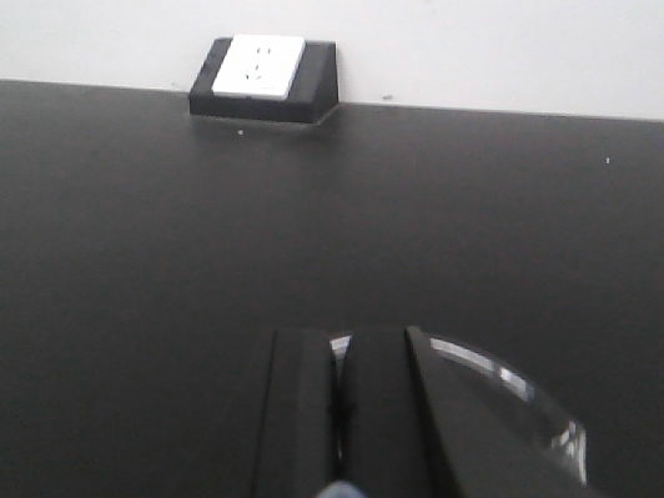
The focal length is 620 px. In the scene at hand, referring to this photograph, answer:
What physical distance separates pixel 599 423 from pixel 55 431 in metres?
0.24

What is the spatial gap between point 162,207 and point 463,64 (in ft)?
1.20

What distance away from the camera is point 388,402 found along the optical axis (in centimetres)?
9.7

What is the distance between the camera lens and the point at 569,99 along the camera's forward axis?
25.24 inches

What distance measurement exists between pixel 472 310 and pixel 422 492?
28.3cm

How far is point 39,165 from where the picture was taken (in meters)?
0.57

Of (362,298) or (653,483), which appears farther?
(362,298)

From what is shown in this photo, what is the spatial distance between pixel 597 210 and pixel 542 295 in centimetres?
13.0

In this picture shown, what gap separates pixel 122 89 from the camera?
79.9 centimetres

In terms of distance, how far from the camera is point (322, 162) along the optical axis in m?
0.56

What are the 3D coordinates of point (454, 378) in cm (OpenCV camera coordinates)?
(1.9, 2.0, 9.8)

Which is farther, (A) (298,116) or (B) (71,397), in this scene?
(A) (298,116)

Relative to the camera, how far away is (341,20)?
0.67 metres

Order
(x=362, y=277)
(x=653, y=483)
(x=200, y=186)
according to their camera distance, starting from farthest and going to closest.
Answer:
(x=200, y=186) > (x=362, y=277) > (x=653, y=483)

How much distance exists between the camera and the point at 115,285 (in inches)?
15.27

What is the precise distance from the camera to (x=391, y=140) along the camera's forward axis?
1.967 ft

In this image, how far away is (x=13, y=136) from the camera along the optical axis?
2.111 ft

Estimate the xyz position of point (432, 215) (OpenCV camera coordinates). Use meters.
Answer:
(0.076, -0.025, 0.462)

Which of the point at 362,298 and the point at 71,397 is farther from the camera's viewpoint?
the point at 362,298

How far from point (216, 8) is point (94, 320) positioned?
0.48 metres

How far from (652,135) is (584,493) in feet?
1.97

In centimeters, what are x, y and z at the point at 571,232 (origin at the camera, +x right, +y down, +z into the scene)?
(16.7, -1.1, 43.0)

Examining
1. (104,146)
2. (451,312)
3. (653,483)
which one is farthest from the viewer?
(104,146)
